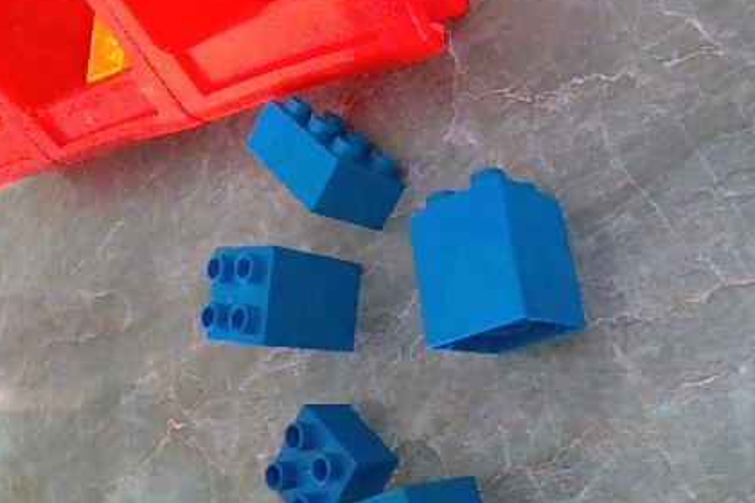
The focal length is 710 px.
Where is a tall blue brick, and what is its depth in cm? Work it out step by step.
Pixel: (275, 295)
Edges: (211, 290), (356, 303)
Size in pixels = √((356 - 211)² + (303 - 290)²) = 146 px
Real size ≈ 4.8 cm
Depth = focal length · real size / size in pixels = 710 · 4.8 / 146 = 23.3 cm
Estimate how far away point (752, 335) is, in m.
0.17
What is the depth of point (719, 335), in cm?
17.2
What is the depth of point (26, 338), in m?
0.41
